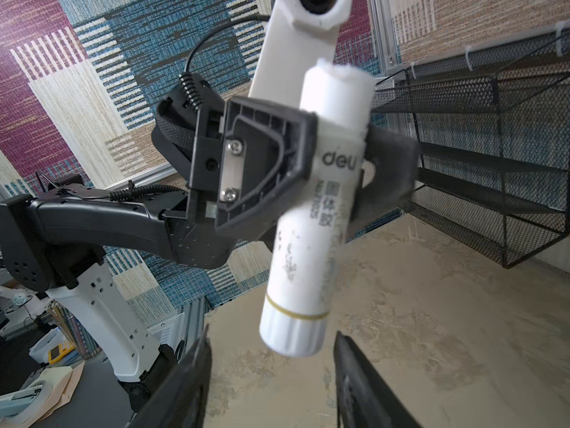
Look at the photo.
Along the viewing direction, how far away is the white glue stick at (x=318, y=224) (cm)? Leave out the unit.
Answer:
7.5
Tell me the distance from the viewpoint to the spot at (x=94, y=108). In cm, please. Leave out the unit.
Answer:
55.4
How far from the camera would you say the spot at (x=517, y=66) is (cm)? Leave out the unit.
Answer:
39.2
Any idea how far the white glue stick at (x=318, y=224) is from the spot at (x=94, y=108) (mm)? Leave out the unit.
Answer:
703
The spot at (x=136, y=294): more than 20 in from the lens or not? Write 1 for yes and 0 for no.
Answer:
1
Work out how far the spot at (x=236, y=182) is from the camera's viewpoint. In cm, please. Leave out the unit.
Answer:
12.1
